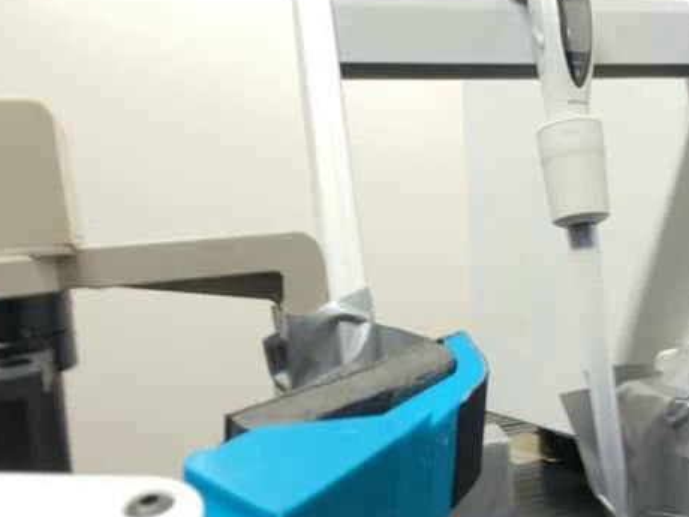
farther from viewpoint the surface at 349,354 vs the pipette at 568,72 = pipette at 568,72
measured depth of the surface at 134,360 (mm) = 1119
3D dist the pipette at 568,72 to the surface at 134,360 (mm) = 927
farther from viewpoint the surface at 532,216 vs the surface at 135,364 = surface at 135,364
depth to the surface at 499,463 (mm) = 341
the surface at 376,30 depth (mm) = 390
